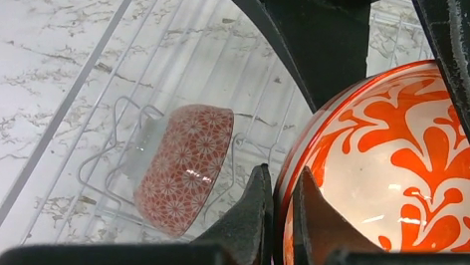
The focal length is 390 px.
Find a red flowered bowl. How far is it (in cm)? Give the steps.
Position in the image: (175, 186)
Edges: (158, 228), (196, 105)
Size in the image = sqrt((196 - 158)^2 + (228 - 105)^2) = 129 px
Actual size ≈ 9.8 cm
Distance from the camera = focal length * actual size / size in the image = 390 * 9.8 / 129 = 29.6 cm
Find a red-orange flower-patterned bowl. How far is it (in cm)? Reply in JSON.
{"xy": [385, 149], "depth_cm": 17.5}
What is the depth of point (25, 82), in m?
0.432
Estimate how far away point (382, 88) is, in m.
0.151
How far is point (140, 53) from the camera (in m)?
0.449
